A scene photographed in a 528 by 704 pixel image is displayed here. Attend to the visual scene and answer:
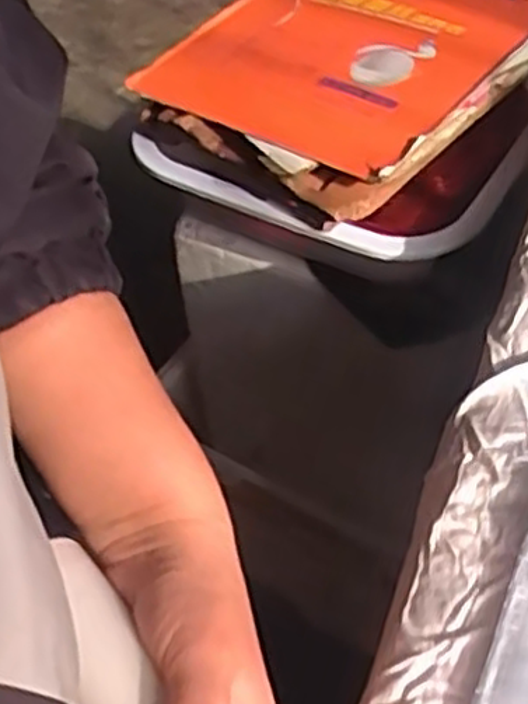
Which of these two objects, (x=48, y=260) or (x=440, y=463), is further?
(x=440, y=463)

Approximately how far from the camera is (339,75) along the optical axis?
649mm

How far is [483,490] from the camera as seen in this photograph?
0.388 meters

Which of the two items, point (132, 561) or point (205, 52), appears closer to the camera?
point (132, 561)

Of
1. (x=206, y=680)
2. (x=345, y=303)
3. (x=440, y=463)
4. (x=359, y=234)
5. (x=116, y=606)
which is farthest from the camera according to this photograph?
(x=345, y=303)

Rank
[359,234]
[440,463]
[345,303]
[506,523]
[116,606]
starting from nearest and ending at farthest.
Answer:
[116,606]
[506,523]
[440,463]
[359,234]
[345,303]

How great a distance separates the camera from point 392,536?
2.507 feet

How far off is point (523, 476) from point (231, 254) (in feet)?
1.260

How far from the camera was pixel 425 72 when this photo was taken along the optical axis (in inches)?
25.39

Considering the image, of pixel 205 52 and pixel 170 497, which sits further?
pixel 205 52

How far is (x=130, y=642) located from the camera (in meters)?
0.316

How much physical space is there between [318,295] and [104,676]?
0.415 meters

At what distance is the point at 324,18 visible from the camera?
71.1 centimetres

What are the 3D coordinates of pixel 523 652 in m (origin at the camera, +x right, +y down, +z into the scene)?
(0.099, 0.114, 0.333)

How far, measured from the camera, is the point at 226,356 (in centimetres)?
76.9

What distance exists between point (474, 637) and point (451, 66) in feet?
1.479

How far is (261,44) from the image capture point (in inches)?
26.87

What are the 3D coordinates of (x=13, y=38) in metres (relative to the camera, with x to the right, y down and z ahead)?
(-0.084, -0.106, 0.297)

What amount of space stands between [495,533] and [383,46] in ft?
1.390

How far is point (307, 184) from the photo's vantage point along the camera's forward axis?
0.593 meters

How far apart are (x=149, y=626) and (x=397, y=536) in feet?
1.572

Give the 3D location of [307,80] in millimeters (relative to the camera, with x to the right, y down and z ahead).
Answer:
(32, -200, 639)

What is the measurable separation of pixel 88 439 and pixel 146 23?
156.2 cm
